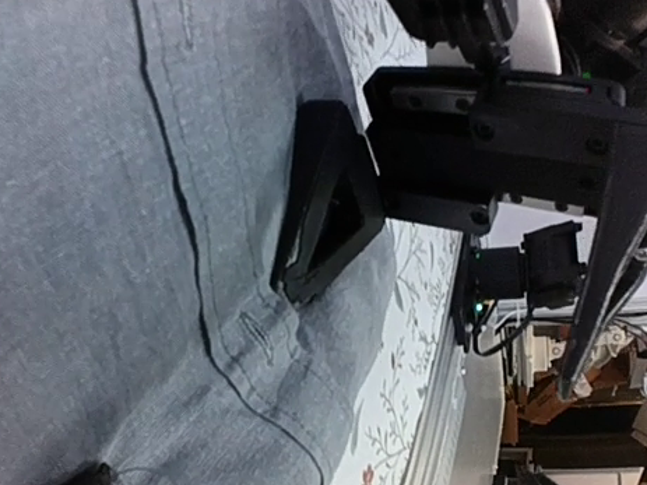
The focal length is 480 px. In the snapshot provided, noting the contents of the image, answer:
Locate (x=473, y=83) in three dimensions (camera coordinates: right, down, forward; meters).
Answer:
(0.055, -0.058, 0.162)

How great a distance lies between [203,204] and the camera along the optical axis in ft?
0.432

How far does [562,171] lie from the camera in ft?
0.515

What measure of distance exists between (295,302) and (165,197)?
0.067 metres

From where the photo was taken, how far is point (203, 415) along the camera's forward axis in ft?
0.400

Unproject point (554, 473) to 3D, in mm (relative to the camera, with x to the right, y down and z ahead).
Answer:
(1838, 1794, 3159)

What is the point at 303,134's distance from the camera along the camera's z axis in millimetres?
174

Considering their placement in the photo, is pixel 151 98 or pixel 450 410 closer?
pixel 151 98

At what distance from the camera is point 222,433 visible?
0.410ft

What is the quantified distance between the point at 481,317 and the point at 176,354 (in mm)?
458

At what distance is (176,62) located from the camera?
0.401 feet

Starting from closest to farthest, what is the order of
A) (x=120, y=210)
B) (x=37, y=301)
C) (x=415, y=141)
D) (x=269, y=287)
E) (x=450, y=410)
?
(x=37, y=301)
(x=120, y=210)
(x=269, y=287)
(x=415, y=141)
(x=450, y=410)

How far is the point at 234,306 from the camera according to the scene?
14.2 cm

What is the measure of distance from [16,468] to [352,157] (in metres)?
0.155

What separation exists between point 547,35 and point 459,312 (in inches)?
14.16

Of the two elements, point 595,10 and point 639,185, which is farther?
point 595,10

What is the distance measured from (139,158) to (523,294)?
477mm

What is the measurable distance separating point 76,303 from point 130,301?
0.052 ft

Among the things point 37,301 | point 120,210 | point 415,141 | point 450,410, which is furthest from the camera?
point 450,410

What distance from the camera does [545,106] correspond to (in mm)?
140

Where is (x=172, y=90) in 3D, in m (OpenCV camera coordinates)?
(-0.041, -0.042, 0.121)

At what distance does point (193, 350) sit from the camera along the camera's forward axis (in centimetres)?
12.5

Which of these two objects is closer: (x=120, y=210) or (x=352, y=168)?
(x=120, y=210)
